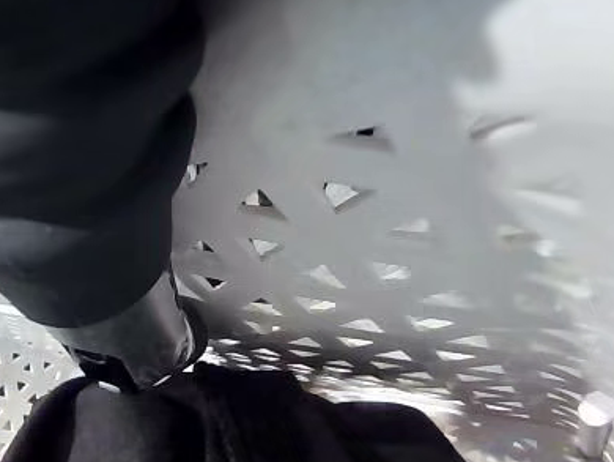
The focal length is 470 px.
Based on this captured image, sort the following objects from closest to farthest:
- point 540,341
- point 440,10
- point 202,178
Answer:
point 440,10 → point 202,178 → point 540,341

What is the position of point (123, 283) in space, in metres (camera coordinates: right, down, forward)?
(-0.027, 0.008, 0.066)

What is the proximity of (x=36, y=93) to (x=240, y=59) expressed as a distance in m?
0.024

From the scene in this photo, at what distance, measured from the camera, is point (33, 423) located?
86mm

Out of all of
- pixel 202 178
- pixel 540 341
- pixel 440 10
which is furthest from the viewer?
pixel 540 341

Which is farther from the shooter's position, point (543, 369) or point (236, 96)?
point (543, 369)

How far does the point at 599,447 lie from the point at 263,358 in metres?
0.102

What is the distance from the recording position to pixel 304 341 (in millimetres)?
128

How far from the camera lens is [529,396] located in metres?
0.148

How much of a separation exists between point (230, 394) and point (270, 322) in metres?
0.030

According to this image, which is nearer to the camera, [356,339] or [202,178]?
[202,178]

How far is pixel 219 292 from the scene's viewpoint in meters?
0.107

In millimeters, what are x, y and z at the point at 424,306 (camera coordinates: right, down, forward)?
(24, 16, 104)

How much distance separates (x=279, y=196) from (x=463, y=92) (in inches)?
1.18

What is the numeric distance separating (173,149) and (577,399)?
0.134m

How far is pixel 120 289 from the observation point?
6.6cm

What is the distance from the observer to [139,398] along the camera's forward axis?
87 mm

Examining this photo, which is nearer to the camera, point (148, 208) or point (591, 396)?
point (148, 208)

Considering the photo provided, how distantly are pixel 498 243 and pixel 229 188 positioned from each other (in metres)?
0.044

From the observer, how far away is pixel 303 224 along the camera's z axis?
0.082 metres

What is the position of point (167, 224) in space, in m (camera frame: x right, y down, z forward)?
(-0.020, -0.001, 0.067)

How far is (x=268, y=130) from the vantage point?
0.065 metres

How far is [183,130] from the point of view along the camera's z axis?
60mm
